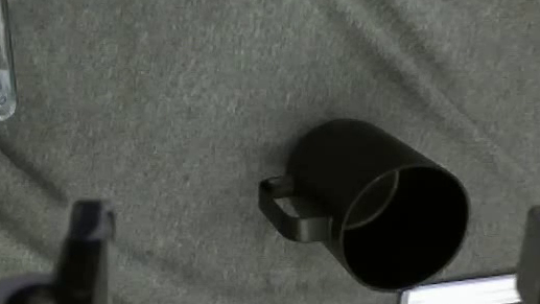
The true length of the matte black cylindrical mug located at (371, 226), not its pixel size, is 12 cm.
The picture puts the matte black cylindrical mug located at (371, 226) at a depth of 52 cm.
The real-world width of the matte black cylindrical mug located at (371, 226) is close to 8 cm.
